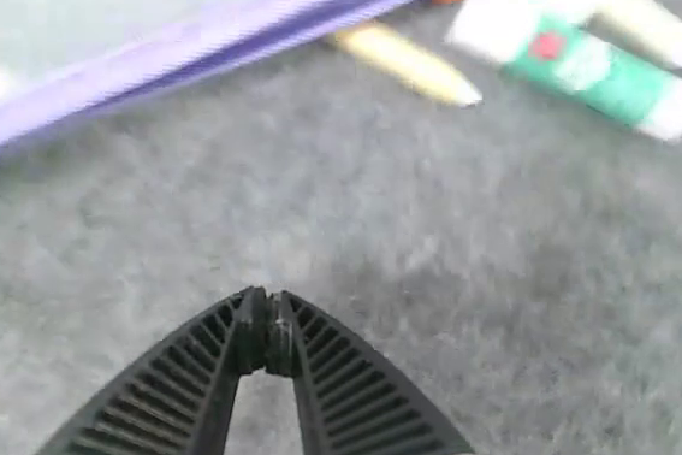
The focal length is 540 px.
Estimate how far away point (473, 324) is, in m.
0.172
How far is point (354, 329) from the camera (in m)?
0.169
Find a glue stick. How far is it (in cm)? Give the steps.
Pixel: (498, 28)
Edges: (560, 93), (589, 35)
Size in the image = √((589 - 560)² + (93 - 35)²) = 65 px
True size ≈ 2.0 cm
Distance from the camera = focal length · true size / size in the image = 540 · 2.0 / 65 = 16.6 cm
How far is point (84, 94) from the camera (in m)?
0.147
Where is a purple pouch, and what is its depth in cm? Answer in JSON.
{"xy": [30, 28], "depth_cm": 17.8}
